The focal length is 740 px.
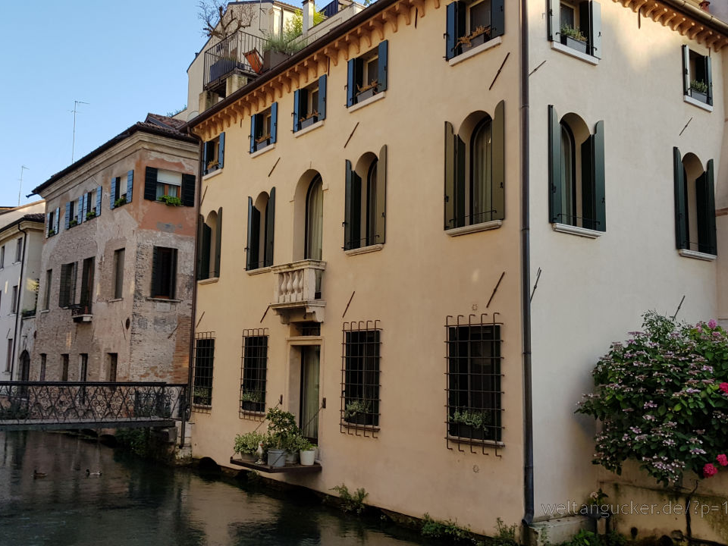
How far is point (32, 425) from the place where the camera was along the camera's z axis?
15.4 metres

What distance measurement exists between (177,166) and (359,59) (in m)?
9.90

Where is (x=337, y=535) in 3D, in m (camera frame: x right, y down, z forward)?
(-0.42, 4.05, 11.35)

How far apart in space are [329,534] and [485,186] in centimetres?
593

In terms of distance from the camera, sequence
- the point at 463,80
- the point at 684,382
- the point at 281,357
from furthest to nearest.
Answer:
the point at 281,357, the point at 463,80, the point at 684,382

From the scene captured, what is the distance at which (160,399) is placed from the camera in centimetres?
1867

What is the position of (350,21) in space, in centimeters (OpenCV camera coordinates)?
(-25, -474, 1391)

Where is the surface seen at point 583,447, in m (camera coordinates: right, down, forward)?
(3.16, 2.51, 10.76)

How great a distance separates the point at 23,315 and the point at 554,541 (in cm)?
2604

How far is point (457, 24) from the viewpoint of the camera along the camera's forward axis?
11918mm

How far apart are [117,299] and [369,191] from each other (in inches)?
445

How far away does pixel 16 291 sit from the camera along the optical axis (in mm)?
31418

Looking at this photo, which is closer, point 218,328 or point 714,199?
point 714,199

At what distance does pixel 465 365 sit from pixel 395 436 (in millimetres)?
1958

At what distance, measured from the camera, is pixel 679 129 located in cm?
1285

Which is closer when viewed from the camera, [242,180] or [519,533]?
[519,533]

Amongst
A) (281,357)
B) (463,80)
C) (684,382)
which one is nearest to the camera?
(684,382)

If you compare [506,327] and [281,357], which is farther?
[281,357]

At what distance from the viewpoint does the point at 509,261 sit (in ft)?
34.4

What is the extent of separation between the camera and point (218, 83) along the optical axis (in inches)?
780

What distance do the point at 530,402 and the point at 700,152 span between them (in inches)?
242

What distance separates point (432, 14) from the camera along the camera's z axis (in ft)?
40.9

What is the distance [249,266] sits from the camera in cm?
1676
